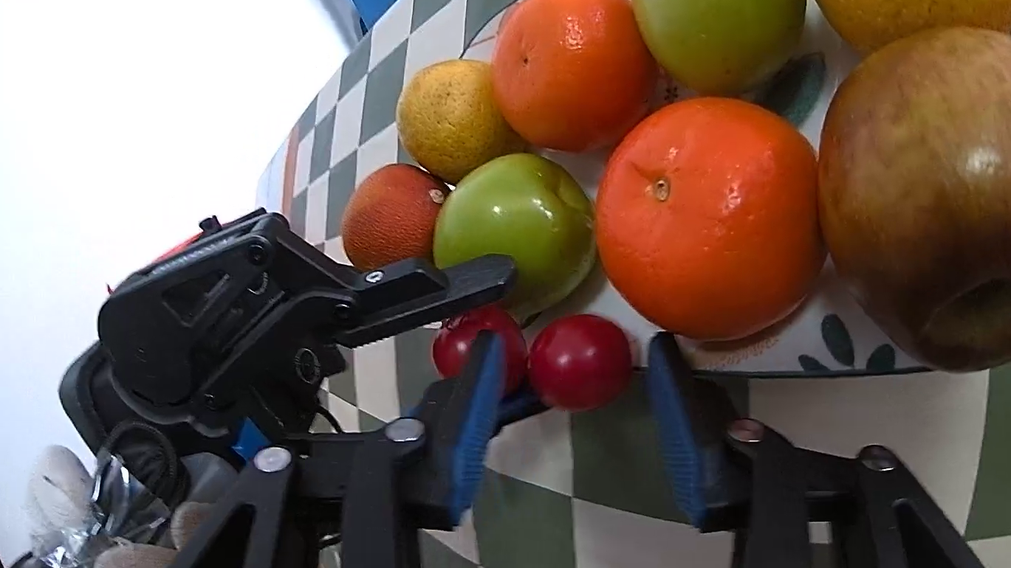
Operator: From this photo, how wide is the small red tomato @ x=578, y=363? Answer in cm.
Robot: 3.2 centimetres
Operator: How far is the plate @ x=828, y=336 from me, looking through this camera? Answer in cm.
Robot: 9.9 centimetres
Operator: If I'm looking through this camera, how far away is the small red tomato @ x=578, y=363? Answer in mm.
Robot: 128 millimetres
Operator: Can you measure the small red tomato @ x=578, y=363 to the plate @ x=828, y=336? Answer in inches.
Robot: 2.7 inches
